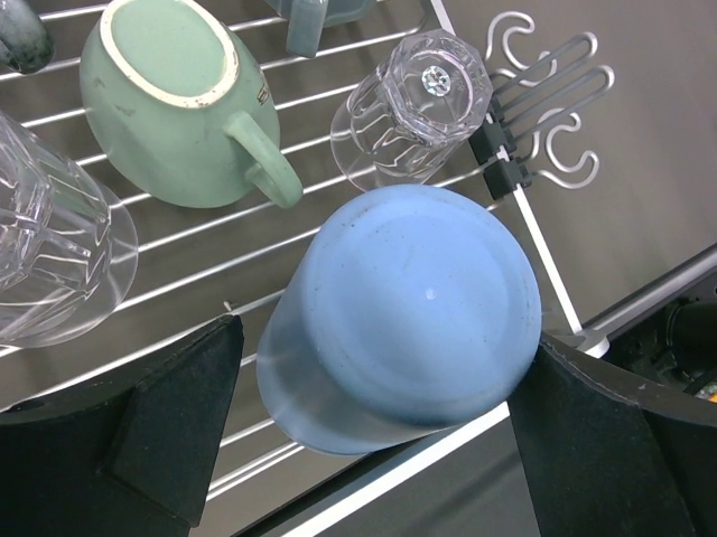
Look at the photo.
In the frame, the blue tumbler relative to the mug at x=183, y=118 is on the right.
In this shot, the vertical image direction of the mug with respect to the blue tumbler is up.
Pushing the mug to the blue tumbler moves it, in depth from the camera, closer
